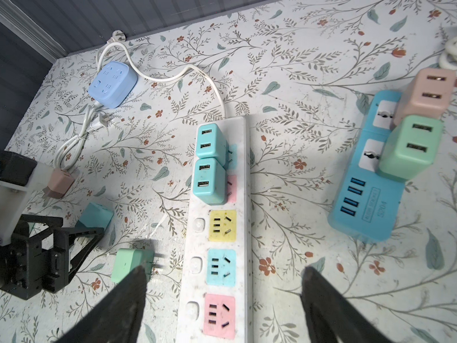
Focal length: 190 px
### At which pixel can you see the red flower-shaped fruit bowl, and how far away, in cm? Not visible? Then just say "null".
null

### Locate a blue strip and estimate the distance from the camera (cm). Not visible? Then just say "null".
(366,193), 19.3 cm

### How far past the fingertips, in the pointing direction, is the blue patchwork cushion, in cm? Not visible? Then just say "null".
null

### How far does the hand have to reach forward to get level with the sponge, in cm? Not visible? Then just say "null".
null

